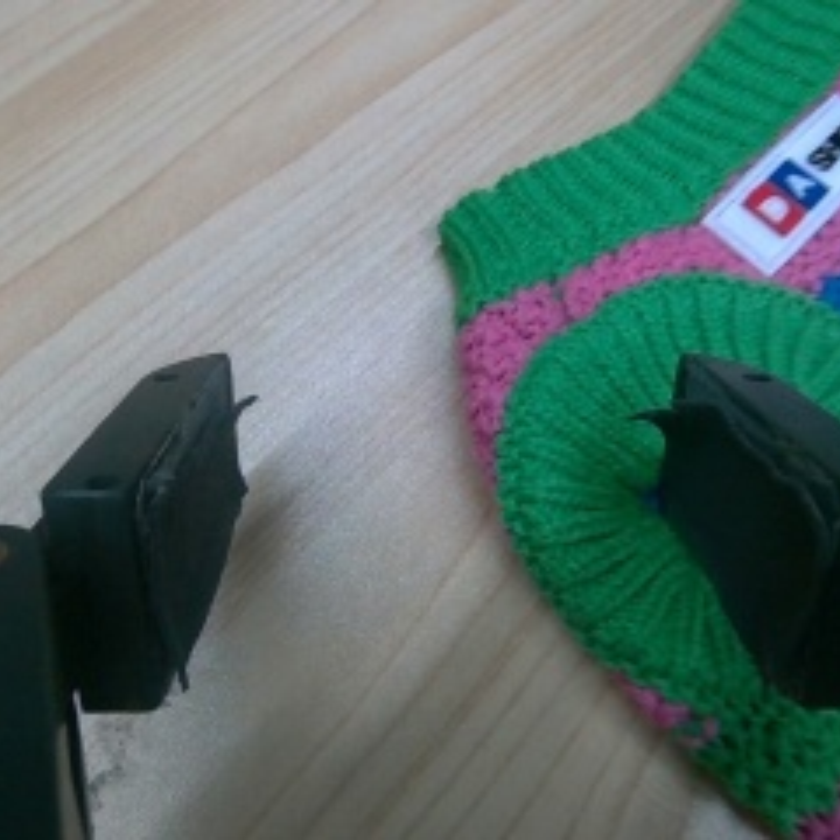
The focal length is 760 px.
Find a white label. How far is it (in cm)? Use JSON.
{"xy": [799, 183], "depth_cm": 12.8}
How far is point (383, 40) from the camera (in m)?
0.147
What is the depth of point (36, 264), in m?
0.127
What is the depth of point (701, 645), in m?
0.094
